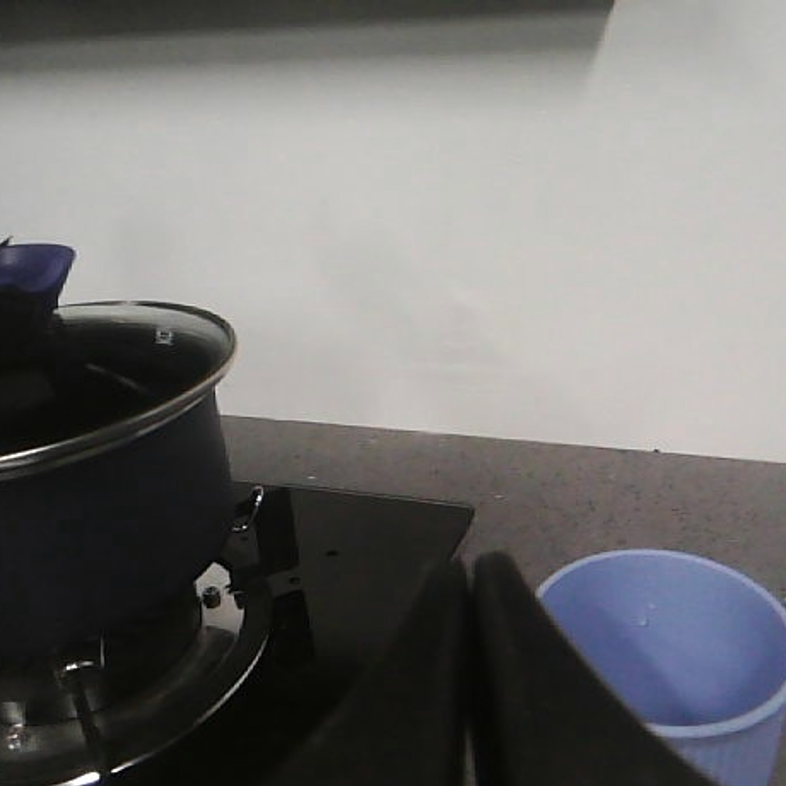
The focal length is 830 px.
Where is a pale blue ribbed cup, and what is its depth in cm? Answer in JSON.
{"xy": [699, 650], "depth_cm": 29.1}
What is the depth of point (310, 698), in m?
0.379
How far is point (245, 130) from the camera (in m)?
0.574
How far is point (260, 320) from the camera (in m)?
0.633
